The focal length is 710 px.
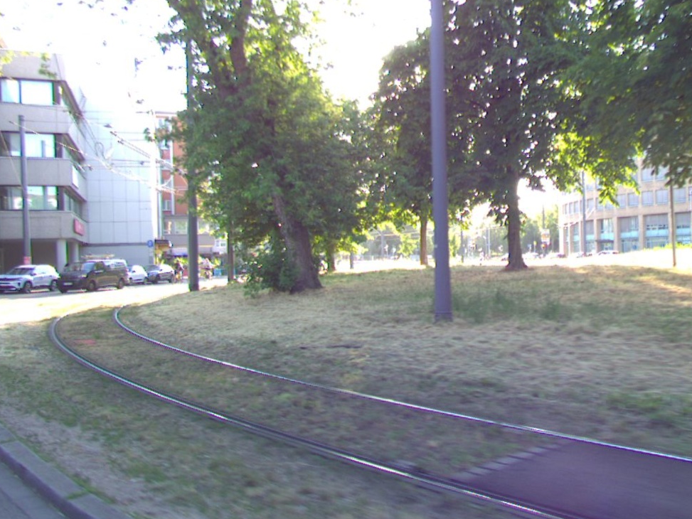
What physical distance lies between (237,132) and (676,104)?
10.7m

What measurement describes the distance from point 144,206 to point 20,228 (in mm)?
16989

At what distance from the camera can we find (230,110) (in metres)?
19.8

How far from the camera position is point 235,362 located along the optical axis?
1129 cm

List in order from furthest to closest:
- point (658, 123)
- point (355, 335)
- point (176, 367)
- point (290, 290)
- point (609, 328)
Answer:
point (290, 290)
point (658, 123)
point (355, 335)
point (176, 367)
point (609, 328)

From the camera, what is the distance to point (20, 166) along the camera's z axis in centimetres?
5810

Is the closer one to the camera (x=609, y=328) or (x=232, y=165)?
(x=609, y=328)

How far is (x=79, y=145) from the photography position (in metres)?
69.4

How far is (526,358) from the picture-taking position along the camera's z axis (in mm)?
8213

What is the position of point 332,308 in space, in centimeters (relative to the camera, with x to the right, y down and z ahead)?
(-26, 109, 1662)

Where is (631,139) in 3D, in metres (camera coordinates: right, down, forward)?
(7.09, -2.91, 16.78)

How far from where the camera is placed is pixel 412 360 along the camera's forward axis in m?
9.16

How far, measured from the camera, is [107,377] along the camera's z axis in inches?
397

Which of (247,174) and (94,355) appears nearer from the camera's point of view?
(94,355)

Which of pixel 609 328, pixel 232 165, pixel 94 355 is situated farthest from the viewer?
pixel 232 165

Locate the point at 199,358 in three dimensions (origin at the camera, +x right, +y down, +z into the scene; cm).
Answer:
(-222, 151, 1166)

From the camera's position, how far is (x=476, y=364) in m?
8.27

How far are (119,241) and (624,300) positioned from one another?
217 feet

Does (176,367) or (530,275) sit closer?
(176,367)

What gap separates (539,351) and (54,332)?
13.9 metres

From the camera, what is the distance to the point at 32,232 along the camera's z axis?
58119 mm

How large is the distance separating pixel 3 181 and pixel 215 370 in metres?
53.3

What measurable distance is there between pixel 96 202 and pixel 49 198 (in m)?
14.4
